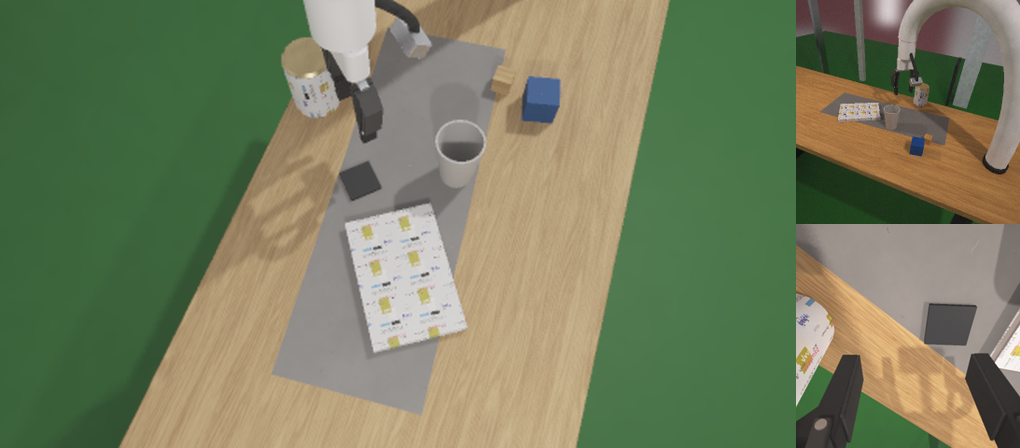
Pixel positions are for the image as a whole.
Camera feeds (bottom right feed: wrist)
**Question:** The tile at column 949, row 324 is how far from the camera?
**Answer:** The camera is 21.2 cm from the tile at column 949, row 324.

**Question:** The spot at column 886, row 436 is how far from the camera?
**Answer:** The camera is 205.1 cm from the spot at column 886, row 436.

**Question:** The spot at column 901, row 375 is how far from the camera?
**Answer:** The camera is 26.1 cm from the spot at column 901, row 375.

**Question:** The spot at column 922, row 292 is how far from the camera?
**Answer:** The camera is 19.6 cm from the spot at column 922, row 292.

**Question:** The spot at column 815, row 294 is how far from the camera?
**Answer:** The camera is 19.3 cm from the spot at column 815, row 294.

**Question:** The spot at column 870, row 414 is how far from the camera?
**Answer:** The camera is 183.1 cm from the spot at column 870, row 414.

